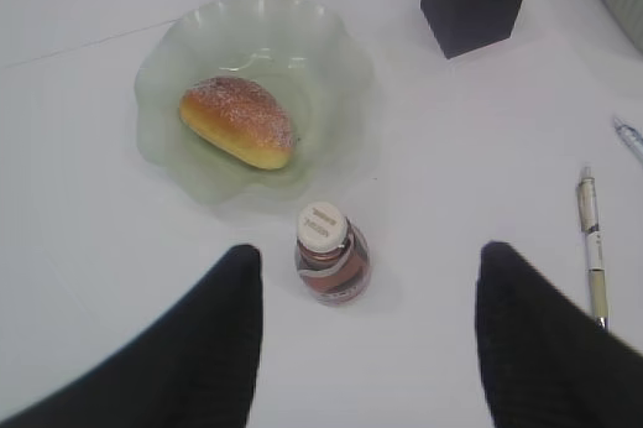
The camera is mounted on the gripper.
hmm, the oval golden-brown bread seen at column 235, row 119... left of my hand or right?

Left.

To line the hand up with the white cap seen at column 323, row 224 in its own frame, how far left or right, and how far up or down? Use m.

Left: 0.026 metres and down: 0.122 metres.

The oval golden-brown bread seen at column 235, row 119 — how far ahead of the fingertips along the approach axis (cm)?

Roughly 39.7 centimetres.

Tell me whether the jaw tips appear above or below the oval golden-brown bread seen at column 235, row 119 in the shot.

Below.

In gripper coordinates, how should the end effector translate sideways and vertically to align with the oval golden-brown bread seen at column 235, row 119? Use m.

Left: 0.112 metres and down: 0.112 metres.

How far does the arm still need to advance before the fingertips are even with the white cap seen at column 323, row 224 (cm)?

Roughly 23.5 centimetres.

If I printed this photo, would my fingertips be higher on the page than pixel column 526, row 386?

Yes.

